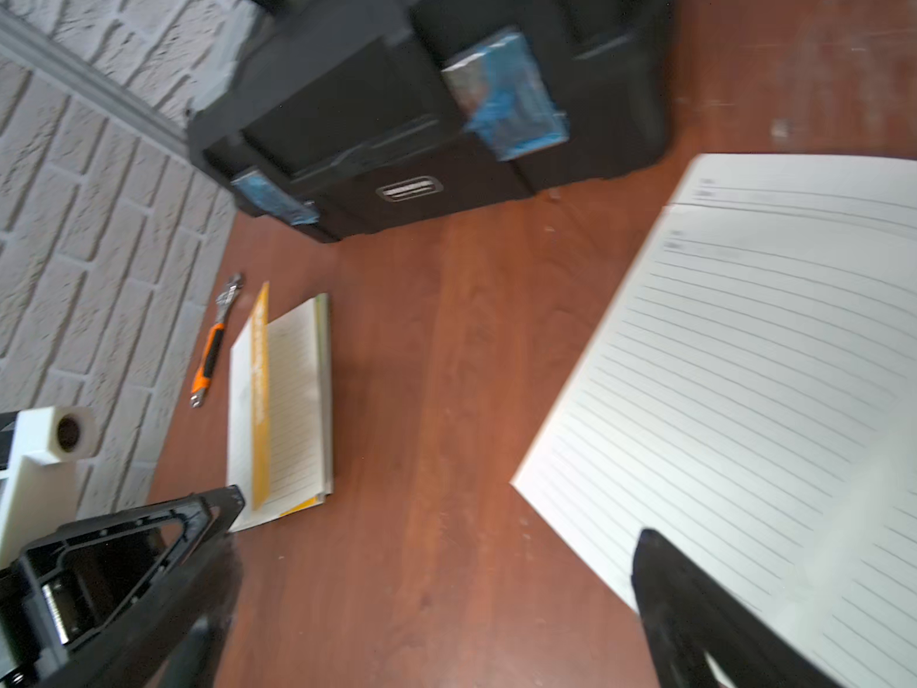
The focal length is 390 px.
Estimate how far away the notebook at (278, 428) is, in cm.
39.8
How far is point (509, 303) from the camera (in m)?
0.309
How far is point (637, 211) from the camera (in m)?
0.270
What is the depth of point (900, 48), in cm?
21.2
